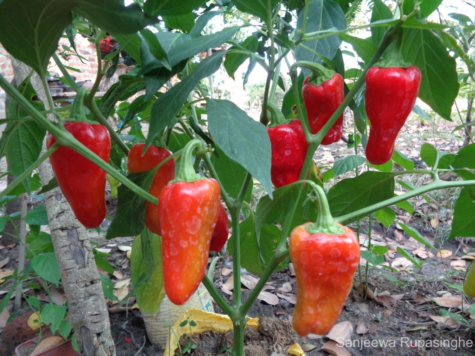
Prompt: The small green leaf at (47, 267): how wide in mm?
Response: roughly 23 millimeters

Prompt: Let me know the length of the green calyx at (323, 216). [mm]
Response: Approximately 28 millimeters.

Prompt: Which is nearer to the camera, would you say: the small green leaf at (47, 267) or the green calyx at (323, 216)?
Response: The green calyx, by the look of it.

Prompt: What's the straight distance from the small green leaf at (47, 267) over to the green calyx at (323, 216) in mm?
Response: 322 millimeters or so.

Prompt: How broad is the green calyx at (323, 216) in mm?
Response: I'd estimate 16 millimeters.

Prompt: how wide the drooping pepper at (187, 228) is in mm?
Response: Close to 29 millimeters.

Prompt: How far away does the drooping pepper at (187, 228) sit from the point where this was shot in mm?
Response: I'd estimate 257 millimeters.

